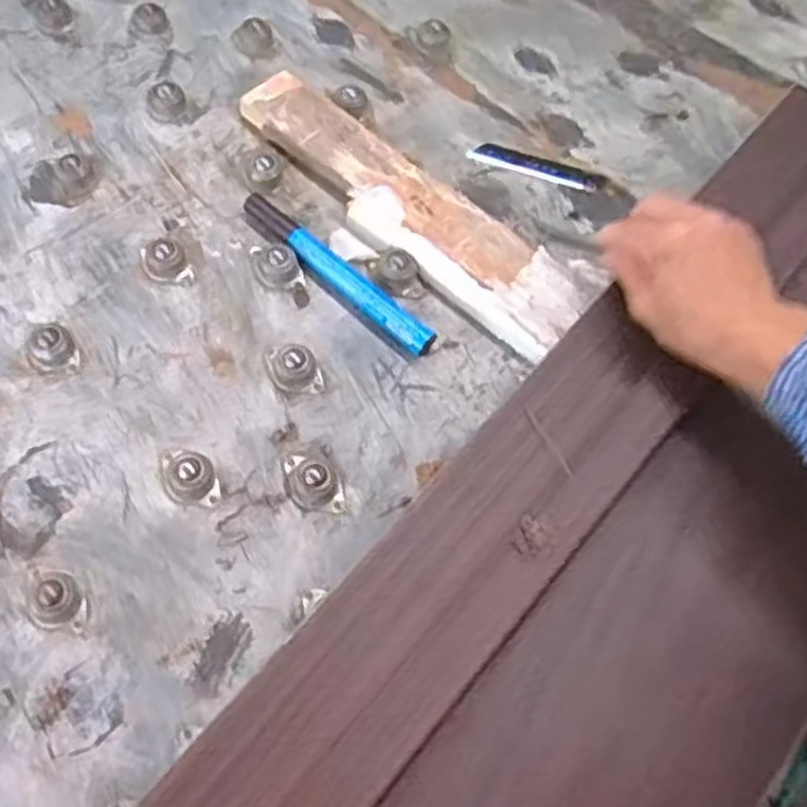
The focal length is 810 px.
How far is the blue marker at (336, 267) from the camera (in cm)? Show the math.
Edge pixels: (245, 200), (428, 352)
Real size across the line of sight ~ 16.2 cm
Size in pixels = sqrt((428 - 245)**2 + (352 - 200)**2) = 238 px
Distance from the camera = focal length * real size / size in pixels = 810 * 16.2 / 238 = 55.1 cm
